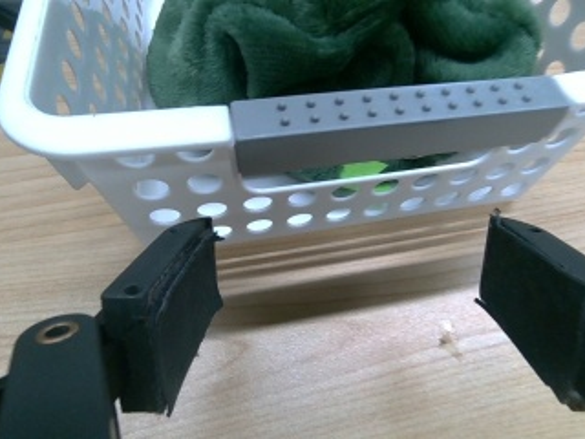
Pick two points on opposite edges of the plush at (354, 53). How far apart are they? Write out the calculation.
Physical span ≈ 15.9 cm
Endpoints: (148, 53), (536, 53)
Span in pixels = 536 − 148 = 388 px
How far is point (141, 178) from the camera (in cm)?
9.9
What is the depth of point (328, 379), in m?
0.129
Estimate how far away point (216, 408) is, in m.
0.123
